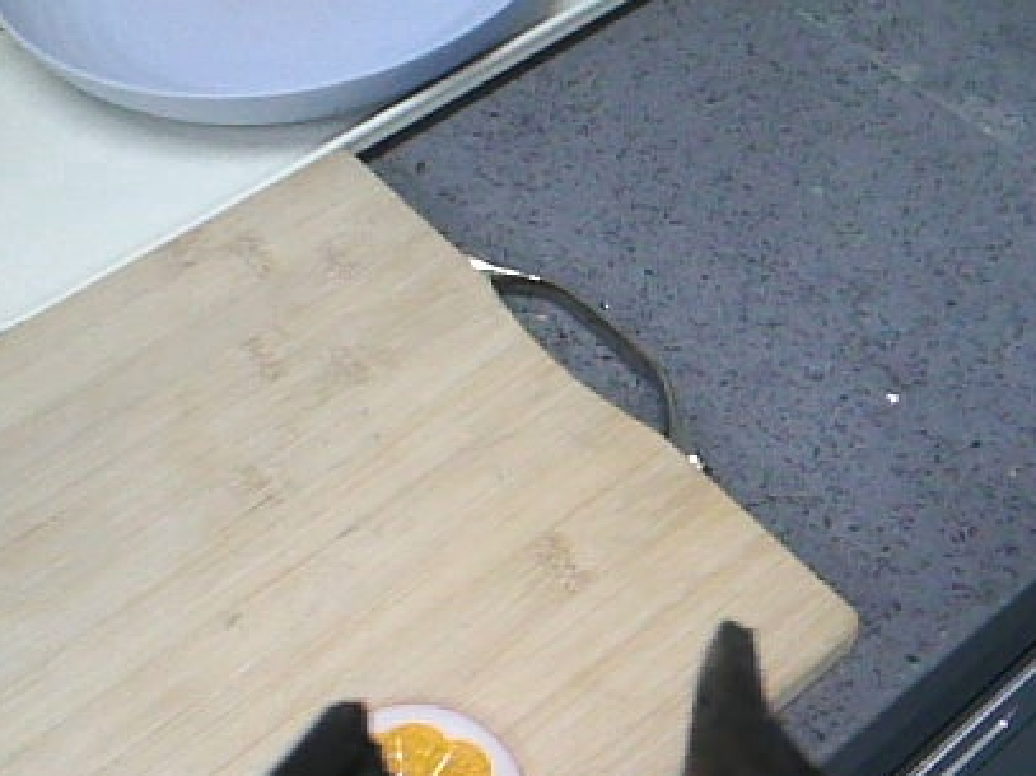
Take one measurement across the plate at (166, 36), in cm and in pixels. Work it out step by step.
True size ~ 16.9 cm
Opposite edges: (19, 41), (497, 41)
Size in the image = 497 - 19 = 478 px
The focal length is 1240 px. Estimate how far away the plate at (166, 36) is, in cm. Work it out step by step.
Distance from the camera = focal length * true size / size in the image = 1240 * 16.9 / 478 = 43.8 cm
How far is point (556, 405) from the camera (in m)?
0.359
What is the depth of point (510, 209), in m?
0.424
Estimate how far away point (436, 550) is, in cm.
33.5
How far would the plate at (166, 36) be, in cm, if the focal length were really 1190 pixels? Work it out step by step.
Distance from the camera = focal length * true size / size in the image = 1190 * 16.9 / 478 = 42.1 cm
